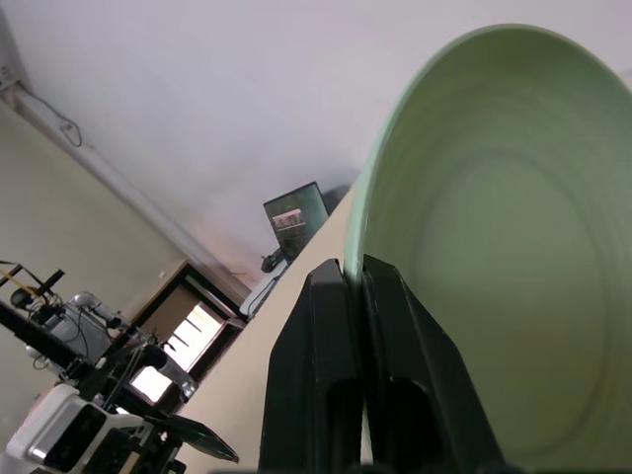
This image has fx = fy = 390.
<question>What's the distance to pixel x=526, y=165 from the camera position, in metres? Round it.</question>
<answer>0.16 m.</answer>
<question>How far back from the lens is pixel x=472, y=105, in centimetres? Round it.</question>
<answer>Depth: 13 cm.</answer>
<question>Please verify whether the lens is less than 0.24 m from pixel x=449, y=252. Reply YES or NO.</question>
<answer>YES.</answer>
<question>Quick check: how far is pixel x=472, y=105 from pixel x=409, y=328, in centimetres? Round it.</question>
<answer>10 cm or so.</answer>
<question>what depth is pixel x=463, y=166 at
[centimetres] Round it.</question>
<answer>I'd say 14 cm.</answer>
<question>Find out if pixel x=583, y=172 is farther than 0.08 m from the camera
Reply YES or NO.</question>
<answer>YES.</answer>
